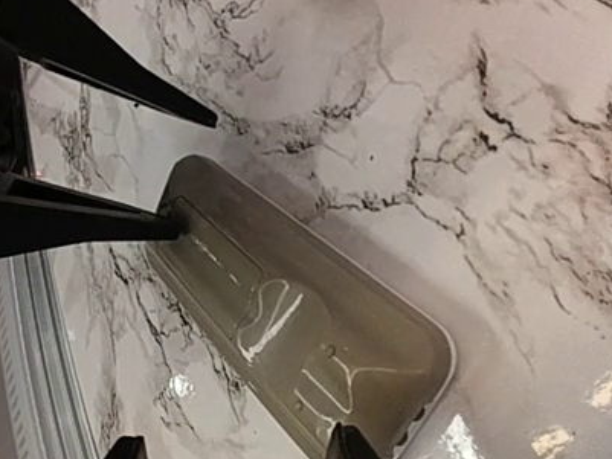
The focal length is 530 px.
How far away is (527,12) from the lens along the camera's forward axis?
12.4cm

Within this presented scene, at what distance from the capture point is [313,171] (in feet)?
0.56

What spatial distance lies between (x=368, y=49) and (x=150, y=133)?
0.13 metres

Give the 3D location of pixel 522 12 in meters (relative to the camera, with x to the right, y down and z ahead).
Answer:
(0.060, -0.056, 0.125)

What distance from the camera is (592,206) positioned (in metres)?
0.11

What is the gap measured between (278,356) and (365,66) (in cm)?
9.2

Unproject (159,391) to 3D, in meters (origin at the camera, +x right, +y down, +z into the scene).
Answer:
(-0.061, 0.070, 0.212)

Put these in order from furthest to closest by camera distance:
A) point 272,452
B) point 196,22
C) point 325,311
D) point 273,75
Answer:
point 196,22, point 273,75, point 272,452, point 325,311

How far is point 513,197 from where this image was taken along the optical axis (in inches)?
4.84

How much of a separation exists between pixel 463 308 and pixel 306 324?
40mm

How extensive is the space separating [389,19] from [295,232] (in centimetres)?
7.3

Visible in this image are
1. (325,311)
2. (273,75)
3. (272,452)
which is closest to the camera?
(325,311)

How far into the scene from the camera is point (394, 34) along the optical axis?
0.15 metres

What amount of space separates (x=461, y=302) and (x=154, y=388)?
0.14 metres

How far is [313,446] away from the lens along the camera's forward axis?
127mm

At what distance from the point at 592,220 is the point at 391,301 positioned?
0.05 metres

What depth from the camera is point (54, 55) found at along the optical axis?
125mm

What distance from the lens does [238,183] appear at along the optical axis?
17.8 cm

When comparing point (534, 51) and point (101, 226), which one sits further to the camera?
point (101, 226)

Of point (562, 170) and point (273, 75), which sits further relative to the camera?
point (273, 75)

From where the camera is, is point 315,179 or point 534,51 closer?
point 534,51

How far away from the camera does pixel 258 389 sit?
14.2cm

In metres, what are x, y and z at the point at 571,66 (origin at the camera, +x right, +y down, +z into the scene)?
(0.067, -0.038, 0.115)
